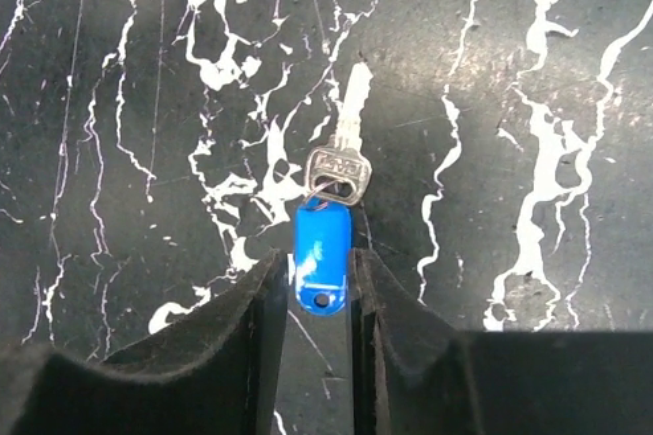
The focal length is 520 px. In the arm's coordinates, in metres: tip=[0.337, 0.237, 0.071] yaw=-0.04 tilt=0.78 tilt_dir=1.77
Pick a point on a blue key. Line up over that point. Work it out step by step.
Blue key: pixel (331, 181)
Where the gripper would land: (346, 231)
Error right in the picture ≈ -0.007 m
Error up in the picture ≈ 0.017 m
Picture right, in the arm's axes = (cos(yaw), sin(yaw)) = (cos(-0.04), sin(-0.04)) = (0.999, -0.040)
Picture up, in the arm's axes = (-sin(yaw), cos(yaw)) = (0.040, 0.999)
Move = error right · picture right + error up · picture up = -0.007 · (0.999, -0.040) + 0.017 · (0.040, 0.999) = (-0.006, 0.017) m
New position = tip + move = (0.337, 0.237) + (-0.006, 0.017) = (0.331, 0.254) m
Distance to move = √((-0.006)² + 0.017²) = 0.018 m
Already lined up (within 0.02 m)? 0.018 < 0.02, so yes
